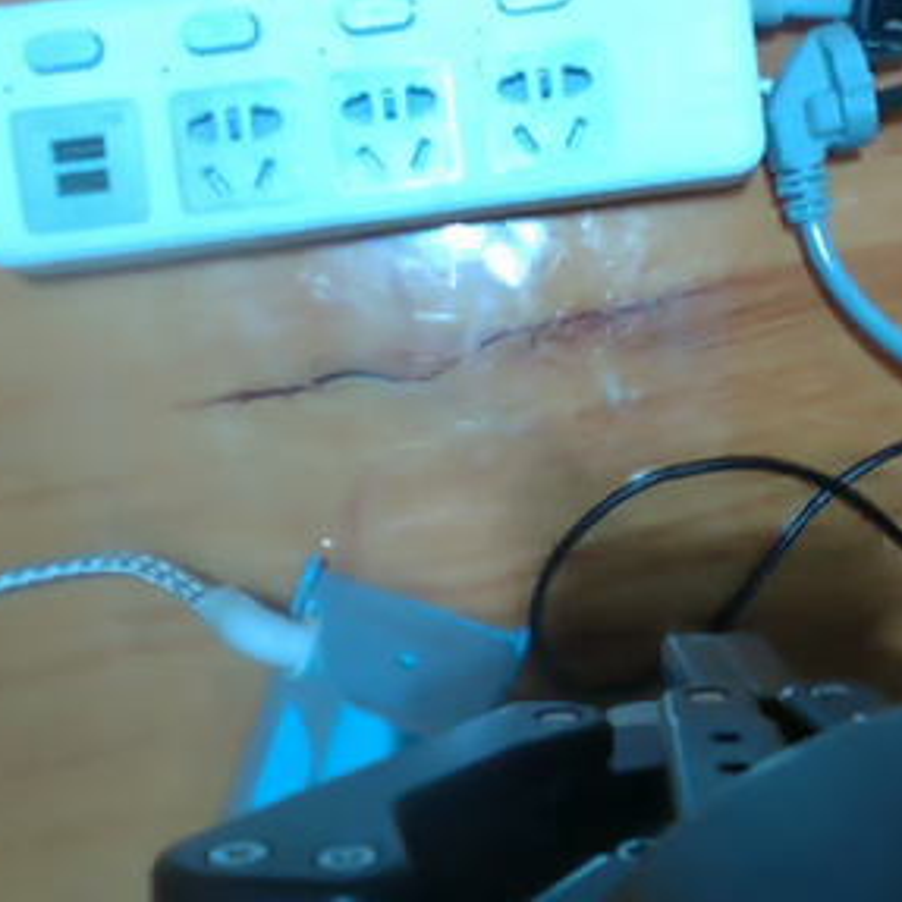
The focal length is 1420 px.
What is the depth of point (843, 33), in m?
0.38
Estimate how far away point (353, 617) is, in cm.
37.8
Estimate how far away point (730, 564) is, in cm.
40.9
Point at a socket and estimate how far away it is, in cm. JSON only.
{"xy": [388, 102], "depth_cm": 37.9}
